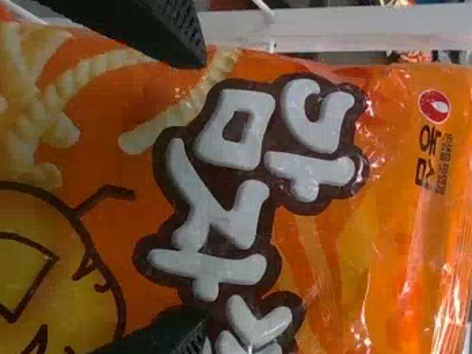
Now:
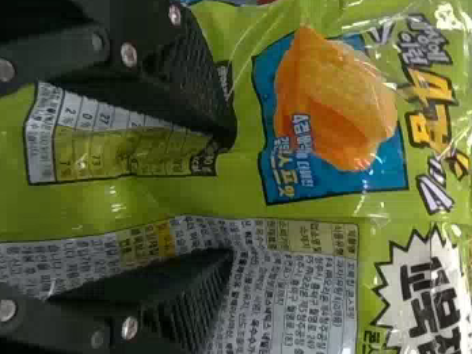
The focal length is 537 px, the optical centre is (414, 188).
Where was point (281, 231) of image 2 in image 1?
moved
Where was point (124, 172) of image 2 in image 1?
out of view
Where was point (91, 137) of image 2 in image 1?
out of view
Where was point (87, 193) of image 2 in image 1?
out of view
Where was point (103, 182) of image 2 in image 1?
out of view
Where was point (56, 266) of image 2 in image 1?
out of view
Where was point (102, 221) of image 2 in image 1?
out of view
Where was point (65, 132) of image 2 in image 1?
out of view
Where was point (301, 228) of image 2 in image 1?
moved
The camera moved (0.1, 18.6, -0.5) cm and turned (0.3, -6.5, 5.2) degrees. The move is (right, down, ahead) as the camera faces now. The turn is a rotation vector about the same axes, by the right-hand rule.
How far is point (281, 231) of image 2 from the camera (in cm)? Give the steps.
Same point in image 1: it moved, so can't triangulate
Depth ≈ 15.7 cm
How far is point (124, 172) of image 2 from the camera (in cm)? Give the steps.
Same point in image 1: out of view, so can't triangulate
Depth ≈ 16.2 cm
